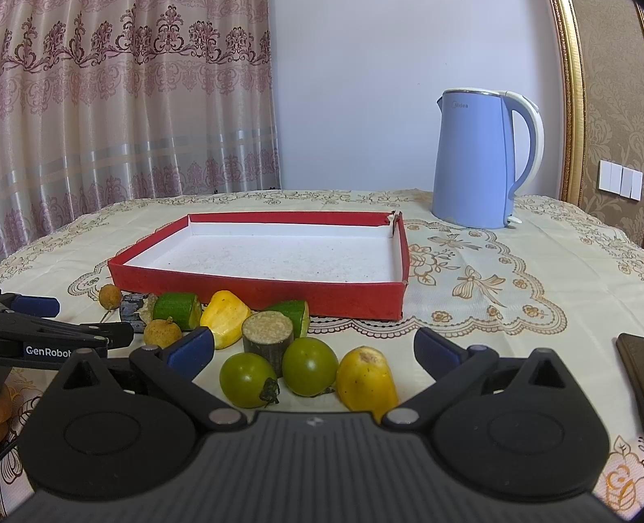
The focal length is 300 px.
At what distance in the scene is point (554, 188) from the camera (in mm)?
773

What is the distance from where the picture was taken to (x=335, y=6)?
97.0 cm

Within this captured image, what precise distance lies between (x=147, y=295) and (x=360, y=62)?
1.216 meters

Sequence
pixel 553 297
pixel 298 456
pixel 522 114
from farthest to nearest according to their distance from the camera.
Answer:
pixel 522 114
pixel 553 297
pixel 298 456

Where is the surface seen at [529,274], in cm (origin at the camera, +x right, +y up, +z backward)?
(24.8, -1.7, -30.0)

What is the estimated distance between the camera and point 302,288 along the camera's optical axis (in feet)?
0.781

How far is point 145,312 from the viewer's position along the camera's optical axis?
8.56 inches

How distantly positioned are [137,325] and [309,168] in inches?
49.55

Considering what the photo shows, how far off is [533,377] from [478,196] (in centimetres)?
44.4

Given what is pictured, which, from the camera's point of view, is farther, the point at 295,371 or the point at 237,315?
the point at 237,315

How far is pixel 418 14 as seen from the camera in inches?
32.73

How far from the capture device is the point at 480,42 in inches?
29.61

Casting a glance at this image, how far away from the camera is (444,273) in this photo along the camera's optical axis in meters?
0.315

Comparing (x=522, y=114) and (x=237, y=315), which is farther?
(x=522, y=114)

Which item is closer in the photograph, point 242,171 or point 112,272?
point 112,272

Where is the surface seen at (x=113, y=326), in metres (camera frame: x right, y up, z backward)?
(-0.146, -0.047, -0.173)

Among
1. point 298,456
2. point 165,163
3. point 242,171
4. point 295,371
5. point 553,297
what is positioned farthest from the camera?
point 242,171

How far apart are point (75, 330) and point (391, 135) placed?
121.0 centimetres

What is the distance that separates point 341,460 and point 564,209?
32.09 inches

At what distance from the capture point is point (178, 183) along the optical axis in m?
1.048

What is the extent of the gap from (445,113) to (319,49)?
3.175 ft

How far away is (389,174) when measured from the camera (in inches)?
47.19

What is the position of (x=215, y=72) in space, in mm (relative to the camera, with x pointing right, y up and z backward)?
(-462, 829, -1085)
